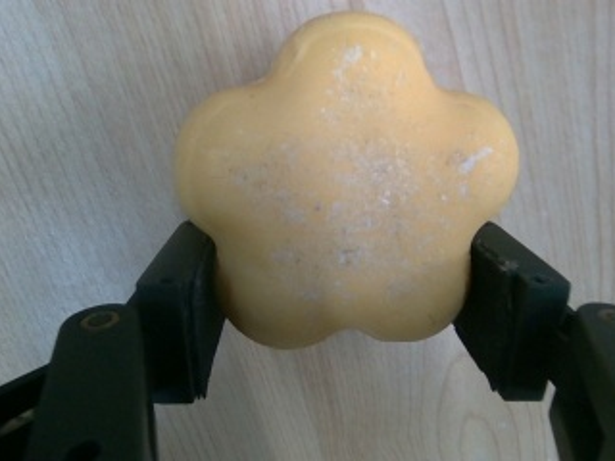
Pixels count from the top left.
Query: Depth estimate for the spot at [114, 25], please. Tell me briefly.
Result: About 100 mm from the camera.
Query: Could you estimate how far the spot at [20, 143] is from the camera? Tell me briefly.
Result: Around 104 mm.
Query: Range to the spot at [29, 52]? Tell me briefly.
Result: 100 mm.
Query: Depth of the spot at [498, 427] from the viewer? Tell me briefly.
Result: Looks like 132 mm.
Query: Range to the spot at [87, 229]? Answer in a sentence.
Result: It's 109 mm away.
Query: From where the camera is, is the spot at [45, 321] the more distant one compared to the spot at [348, 166]? (Y/N)
Result: Y
Query: Distance from the spot at [29, 52] to the spot at [87, 229]? Tell me briefly.
Result: Looks like 44 mm.
